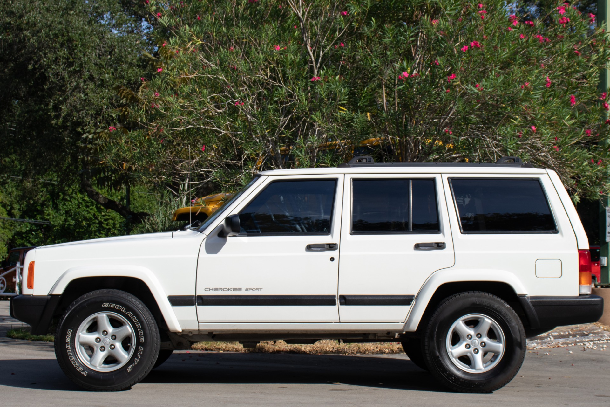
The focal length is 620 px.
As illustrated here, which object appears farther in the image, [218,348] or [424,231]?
[218,348]

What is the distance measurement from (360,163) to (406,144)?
8.23 feet

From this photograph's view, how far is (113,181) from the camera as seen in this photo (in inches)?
790

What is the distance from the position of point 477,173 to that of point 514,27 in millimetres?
2977

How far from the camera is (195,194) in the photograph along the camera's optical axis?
934 centimetres

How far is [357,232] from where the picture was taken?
17.9ft

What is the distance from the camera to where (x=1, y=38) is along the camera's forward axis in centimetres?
1578

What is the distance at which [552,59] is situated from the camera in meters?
8.02

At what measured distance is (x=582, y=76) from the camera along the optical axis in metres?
8.53

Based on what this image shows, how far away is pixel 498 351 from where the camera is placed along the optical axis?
17.5ft

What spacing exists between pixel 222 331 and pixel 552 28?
5.95 meters

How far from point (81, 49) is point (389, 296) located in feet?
43.2

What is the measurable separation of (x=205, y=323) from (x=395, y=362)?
2.95 m

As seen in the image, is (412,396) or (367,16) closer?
(412,396)

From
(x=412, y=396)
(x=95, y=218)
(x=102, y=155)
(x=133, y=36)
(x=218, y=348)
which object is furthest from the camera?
(x=95, y=218)

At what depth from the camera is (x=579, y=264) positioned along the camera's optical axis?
17.7 feet

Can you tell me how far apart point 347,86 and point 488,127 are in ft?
6.10

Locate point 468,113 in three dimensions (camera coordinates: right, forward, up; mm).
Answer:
(1972, 7547, 1085)

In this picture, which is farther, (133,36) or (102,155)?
(133,36)

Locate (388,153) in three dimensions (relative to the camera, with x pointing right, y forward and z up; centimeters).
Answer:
(117, 874, 70)

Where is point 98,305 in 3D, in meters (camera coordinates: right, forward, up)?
(-1.77, 5.37, -0.88)

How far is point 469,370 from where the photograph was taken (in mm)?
5387

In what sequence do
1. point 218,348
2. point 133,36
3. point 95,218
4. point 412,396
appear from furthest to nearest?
point 95,218 > point 133,36 > point 218,348 > point 412,396
